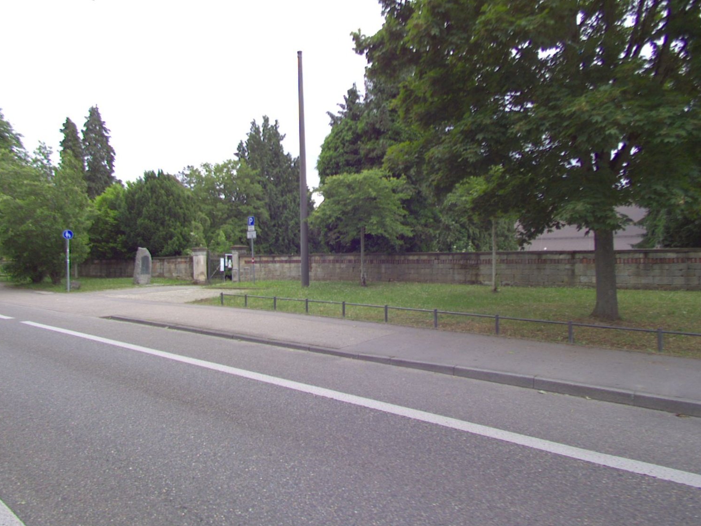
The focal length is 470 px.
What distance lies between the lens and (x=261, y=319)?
10394 millimetres

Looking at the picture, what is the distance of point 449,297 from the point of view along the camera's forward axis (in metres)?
14.1

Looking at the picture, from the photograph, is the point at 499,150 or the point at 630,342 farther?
the point at 499,150

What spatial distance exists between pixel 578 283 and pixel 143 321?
13.9 metres

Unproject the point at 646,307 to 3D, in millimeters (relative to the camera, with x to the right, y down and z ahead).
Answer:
(6764, 984, 11491)

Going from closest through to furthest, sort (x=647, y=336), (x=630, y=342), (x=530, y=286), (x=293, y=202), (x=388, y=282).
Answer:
(x=630, y=342) → (x=647, y=336) → (x=530, y=286) → (x=388, y=282) → (x=293, y=202)

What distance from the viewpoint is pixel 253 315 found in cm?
1083

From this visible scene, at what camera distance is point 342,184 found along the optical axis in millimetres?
18870

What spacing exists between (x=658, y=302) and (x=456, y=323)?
17.9 feet

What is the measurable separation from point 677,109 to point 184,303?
12.2 meters

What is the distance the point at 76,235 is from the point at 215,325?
57.5 ft

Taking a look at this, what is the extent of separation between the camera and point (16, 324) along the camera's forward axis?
9.50 metres

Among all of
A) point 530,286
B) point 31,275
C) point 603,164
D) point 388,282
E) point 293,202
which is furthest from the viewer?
point 293,202

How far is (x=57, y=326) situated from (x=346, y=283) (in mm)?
10533

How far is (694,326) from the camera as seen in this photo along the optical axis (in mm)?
8914

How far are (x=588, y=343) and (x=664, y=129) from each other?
3121 millimetres

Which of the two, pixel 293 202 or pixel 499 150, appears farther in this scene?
pixel 293 202

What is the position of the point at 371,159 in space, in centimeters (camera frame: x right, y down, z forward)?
(89, -441, 2092)

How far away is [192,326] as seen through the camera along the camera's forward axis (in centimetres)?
987

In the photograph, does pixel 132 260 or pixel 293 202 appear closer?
pixel 132 260

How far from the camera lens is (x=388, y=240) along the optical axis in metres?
20.8

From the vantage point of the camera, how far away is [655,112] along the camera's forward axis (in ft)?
22.3

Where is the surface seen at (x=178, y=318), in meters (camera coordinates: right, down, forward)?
(-3.91, 1.23, 10.41)
